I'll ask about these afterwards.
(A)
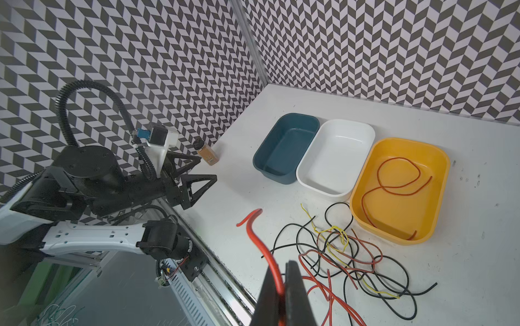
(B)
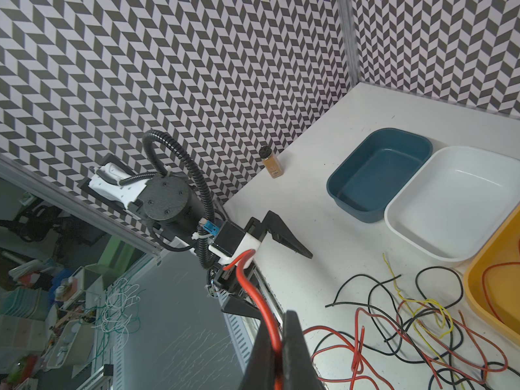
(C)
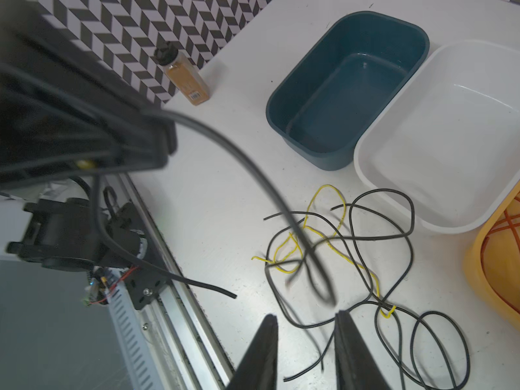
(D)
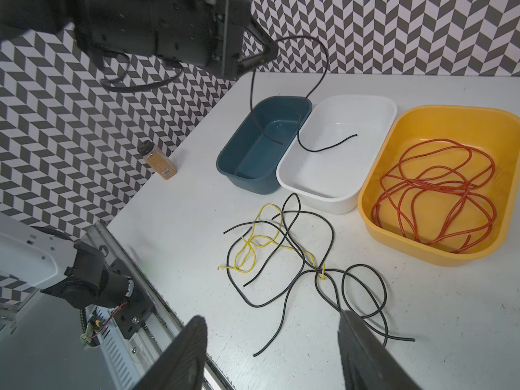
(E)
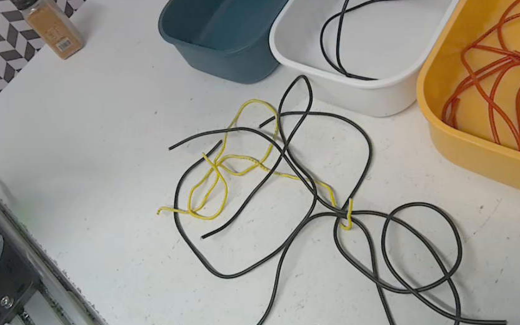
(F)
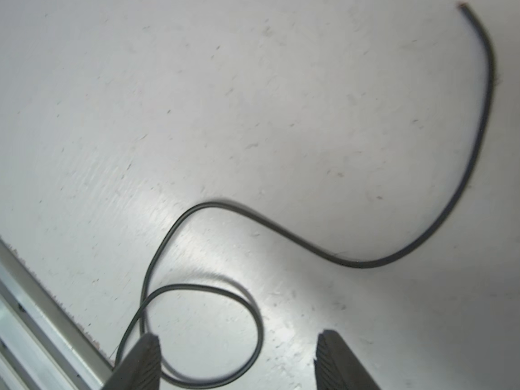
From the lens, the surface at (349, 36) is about 16.7 centimeters away.
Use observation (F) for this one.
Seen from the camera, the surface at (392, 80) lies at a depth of 16.2 centimeters.
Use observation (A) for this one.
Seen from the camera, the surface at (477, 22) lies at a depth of 37.2 centimeters.
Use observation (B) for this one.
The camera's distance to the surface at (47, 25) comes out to 47.1 centimeters.
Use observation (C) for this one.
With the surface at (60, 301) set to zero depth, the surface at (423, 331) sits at -26.2 centimeters.
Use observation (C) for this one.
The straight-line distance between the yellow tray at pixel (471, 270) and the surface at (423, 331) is 8.8 centimeters.
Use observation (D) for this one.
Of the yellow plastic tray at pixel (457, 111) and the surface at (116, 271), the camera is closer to the yellow plastic tray at pixel (457, 111).
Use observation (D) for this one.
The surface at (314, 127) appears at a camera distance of 50.6 centimeters.
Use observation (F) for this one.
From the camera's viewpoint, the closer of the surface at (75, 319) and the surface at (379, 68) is the surface at (379, 68).
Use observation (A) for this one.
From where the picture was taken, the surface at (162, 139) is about 32.9 centimeters away.
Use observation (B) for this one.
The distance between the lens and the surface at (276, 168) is 77.2 centimeters.
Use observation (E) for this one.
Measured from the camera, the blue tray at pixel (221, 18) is 59.3 centimeters away.
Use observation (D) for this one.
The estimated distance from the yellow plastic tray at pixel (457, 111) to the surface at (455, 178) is 10.2 centimeters.
